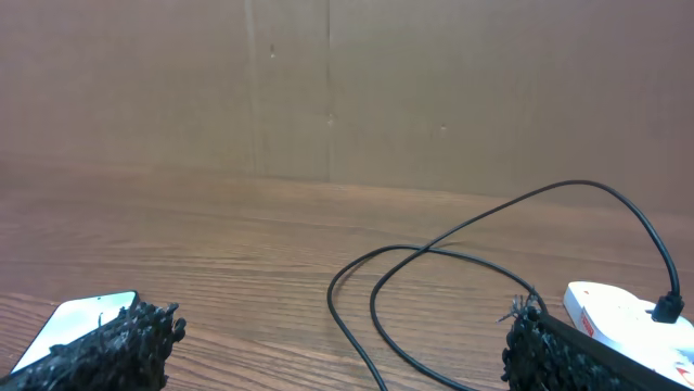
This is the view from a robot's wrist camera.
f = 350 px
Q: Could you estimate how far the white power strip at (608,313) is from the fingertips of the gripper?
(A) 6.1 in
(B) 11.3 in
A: B
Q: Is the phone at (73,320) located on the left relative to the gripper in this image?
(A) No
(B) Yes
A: B
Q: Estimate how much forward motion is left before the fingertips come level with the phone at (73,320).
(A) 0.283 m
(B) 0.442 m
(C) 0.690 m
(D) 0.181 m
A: D
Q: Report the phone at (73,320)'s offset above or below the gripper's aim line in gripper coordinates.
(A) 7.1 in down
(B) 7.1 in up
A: A
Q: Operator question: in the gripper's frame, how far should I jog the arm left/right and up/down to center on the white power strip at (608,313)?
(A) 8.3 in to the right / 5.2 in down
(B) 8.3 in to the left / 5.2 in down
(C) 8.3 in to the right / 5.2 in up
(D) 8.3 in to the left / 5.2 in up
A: A
